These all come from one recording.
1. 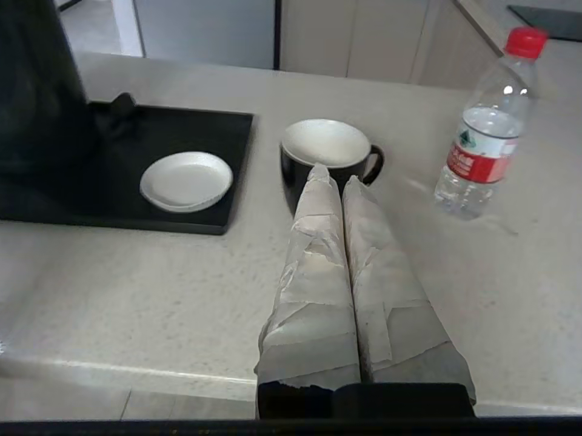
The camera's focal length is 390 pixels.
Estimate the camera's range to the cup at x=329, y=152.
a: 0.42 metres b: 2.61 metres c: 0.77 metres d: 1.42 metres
a: 0.42 metres
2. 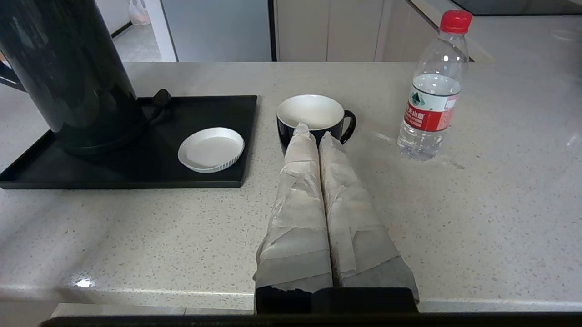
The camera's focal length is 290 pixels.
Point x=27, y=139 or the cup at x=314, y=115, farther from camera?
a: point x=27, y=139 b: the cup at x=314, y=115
a: point x=27, y=139
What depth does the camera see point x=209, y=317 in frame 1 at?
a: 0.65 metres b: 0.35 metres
b: 0.35 metres
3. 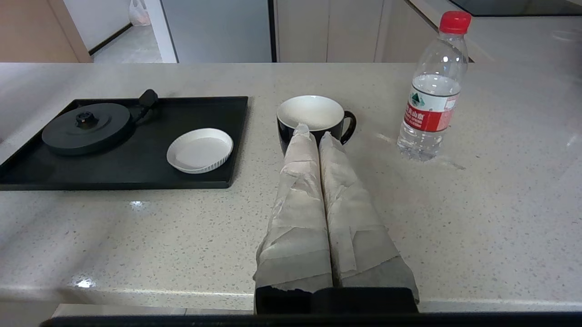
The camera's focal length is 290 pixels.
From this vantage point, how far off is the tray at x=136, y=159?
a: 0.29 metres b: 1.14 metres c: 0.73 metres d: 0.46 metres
d: 0.46 metres
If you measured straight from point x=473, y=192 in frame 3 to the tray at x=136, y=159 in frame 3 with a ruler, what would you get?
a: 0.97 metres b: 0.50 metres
b: 0.50 metres
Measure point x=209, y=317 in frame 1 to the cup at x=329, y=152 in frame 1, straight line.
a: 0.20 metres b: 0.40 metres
a: 0.20 metres
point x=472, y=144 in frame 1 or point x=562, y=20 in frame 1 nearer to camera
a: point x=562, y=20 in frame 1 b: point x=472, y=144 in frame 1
b: point x=472, y=144 in frame 1
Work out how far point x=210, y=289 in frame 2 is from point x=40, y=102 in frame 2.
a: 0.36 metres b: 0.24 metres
a: 0.36 metres
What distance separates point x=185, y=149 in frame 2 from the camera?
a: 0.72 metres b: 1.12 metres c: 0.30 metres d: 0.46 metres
d: 0.46 metres
